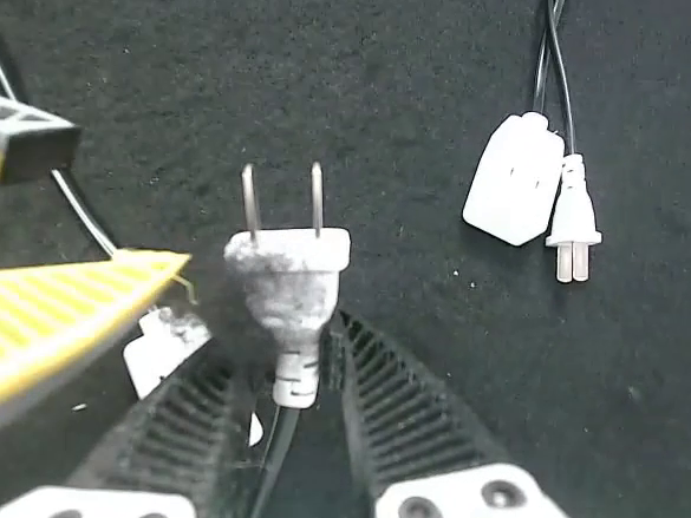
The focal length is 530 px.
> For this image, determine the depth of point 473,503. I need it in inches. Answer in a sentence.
That's 2.8 inches.
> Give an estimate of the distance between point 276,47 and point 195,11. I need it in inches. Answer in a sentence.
It's about 1.4 inches.
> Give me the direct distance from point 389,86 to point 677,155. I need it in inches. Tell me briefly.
Looks like 5.8 inches.
